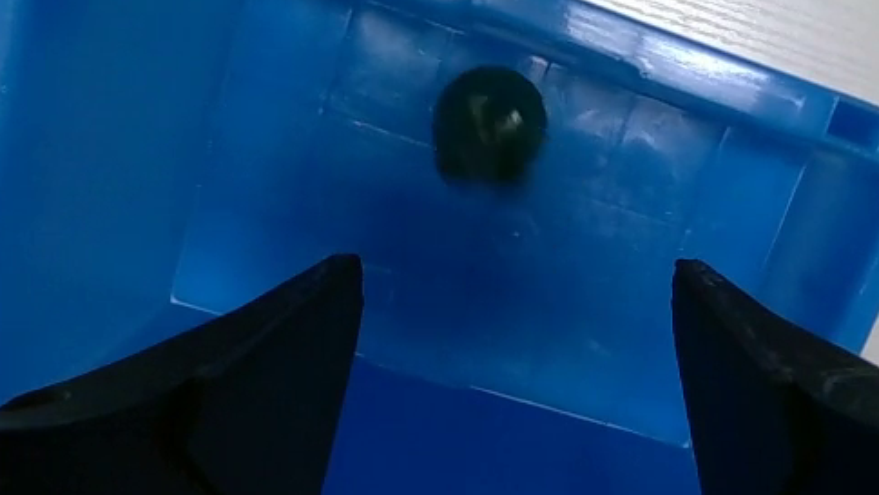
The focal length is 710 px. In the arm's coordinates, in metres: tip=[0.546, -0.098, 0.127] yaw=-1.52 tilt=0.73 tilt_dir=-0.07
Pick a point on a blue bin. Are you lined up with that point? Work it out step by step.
Blue bin: pixel (216, 58)
Where the gripper would land if lowered vertically: (494, 193)
Offset right in the picture ≈ -0.089 m
Offset up in the picture ≈ 0.047 m
Picture right, in the arm's axes = (cos(yaw), sin(yaw)) = (cos(-1.52), sin(-1.52)) = (0.051, -0.999)
Picture up, in the arm's axes = (-sin(yaw), cos(yaw)) = (0.999, 0.051)
Move = offset right × picture right + offset up × picture up = -0.089 × (0.051, -0.999) + 0.047 × (0.999, 0.051) = (0.042, 0.091) m
Goal = tip + move = (0.546, -0.098) + (0.042, 0.091) = (0.588, -0.007) m
Distance to move = √(0.042² + 0.091²) = 0.100 m
Lined up (within 0.02 m)? 0.100 ≥ 0.02, so no
